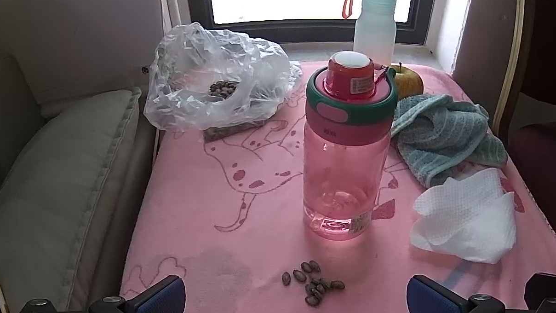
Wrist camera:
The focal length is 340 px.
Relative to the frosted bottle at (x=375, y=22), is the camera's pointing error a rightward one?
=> no
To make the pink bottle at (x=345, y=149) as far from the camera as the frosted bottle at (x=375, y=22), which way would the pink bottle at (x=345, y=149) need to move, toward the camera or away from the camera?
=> away from the camera
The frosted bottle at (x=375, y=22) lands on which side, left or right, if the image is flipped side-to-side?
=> left
